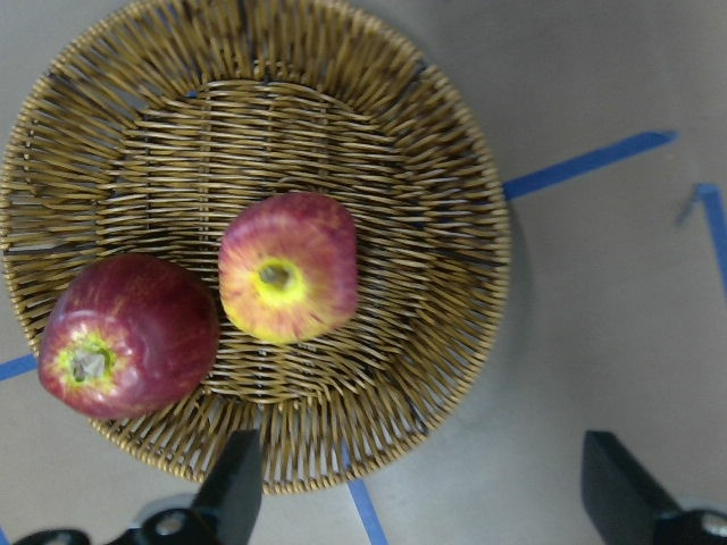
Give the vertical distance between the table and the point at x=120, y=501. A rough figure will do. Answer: Approx. 0 mm
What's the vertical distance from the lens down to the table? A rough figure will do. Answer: Approx. 296 mm
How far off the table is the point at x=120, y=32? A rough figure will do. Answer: Approx. 38 mm
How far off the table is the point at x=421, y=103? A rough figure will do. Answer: Approx. 28 mm
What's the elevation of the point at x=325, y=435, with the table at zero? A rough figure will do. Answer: Approx. 17 mm
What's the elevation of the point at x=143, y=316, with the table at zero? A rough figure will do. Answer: Approx. 70 mm
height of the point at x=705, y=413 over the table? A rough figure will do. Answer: Approx. 0 mm
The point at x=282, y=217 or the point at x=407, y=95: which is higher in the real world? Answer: The point at x=282, y=217
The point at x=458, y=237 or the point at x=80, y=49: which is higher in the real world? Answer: The point at x=80, y=49
